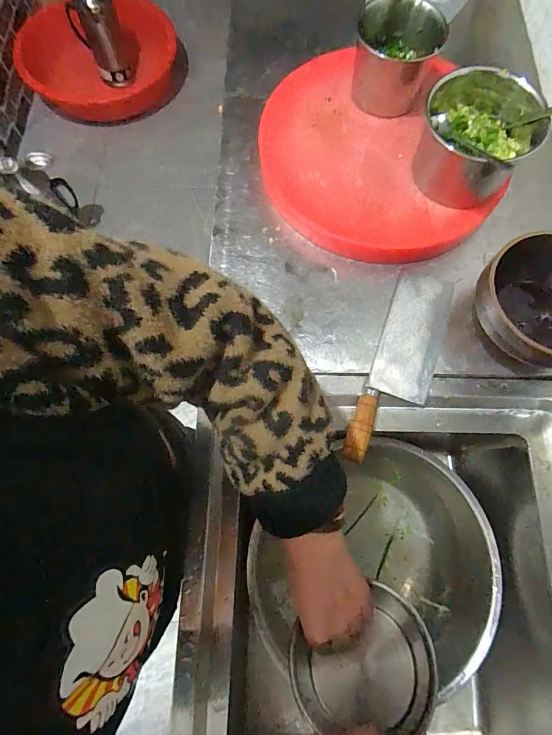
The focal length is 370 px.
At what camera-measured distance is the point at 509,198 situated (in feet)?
1.98

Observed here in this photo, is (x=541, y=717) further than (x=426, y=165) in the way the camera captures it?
Yes

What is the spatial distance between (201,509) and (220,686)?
0.20 metres

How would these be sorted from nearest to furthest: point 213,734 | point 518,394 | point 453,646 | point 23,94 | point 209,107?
point 213,734, point 518,394, point 453,646, point 209,107, point 23,94

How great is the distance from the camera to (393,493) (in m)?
0.66

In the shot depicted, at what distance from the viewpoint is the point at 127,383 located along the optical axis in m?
0.23

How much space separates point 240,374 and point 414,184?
19.20 inches

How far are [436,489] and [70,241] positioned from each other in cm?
68.8

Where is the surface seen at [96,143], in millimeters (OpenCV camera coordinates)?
(-742, -938, 1575)

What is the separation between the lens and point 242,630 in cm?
57.0

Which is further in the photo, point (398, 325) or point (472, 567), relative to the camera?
point (472, 567)

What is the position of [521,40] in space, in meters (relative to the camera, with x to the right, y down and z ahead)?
(0.474, -0.630, 0.681)

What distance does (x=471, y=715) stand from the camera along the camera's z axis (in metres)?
0.63

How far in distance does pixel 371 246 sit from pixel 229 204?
24.7 cm

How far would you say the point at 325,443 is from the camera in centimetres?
30.3

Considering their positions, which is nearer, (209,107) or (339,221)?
(339,221)

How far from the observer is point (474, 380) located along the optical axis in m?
0.53

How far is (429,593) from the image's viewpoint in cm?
62.8

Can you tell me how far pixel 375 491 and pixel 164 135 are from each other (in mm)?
1580

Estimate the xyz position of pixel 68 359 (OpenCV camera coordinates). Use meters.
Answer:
(-0.102, -0.005, 0.189)

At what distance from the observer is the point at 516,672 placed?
2.236 feet

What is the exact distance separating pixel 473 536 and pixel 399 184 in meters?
0.61

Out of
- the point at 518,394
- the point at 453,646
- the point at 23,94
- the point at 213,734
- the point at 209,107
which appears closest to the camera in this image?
the point at 213,734
